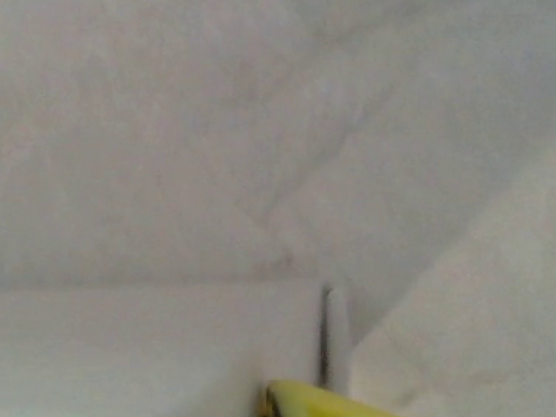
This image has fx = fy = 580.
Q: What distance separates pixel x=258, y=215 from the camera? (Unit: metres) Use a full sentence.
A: In camera coordinates, pixel x=258, y=215 has a depth of 0.202 metres.
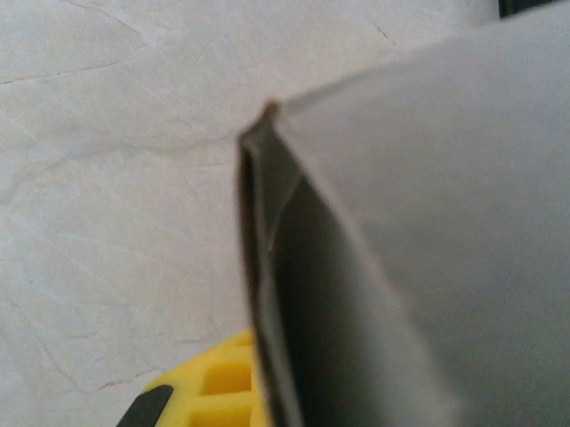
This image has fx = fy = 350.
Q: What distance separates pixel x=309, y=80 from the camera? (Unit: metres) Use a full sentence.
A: In camera coordinates, pixel x=309, y=80 has a depth of 0.224 metres.
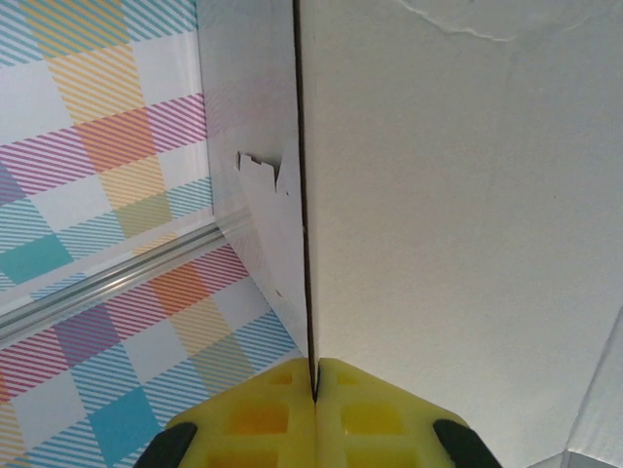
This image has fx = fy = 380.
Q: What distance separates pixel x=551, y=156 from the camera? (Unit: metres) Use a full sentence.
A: In camera coordinates, pixel x=551, y=156 has a depth of 0.134 metres.
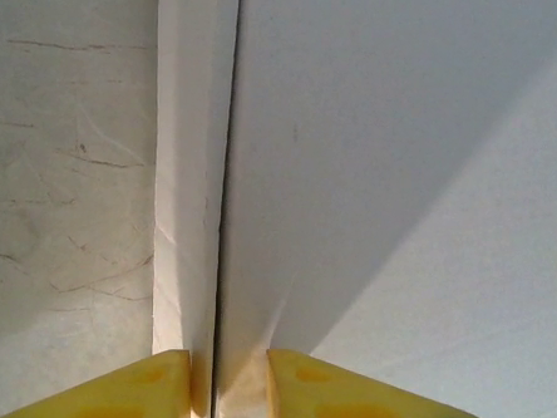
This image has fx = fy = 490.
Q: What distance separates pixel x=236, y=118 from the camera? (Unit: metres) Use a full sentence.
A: In camera coordinates, pixel x=236, y=118 has a depth of 0.108 metres.
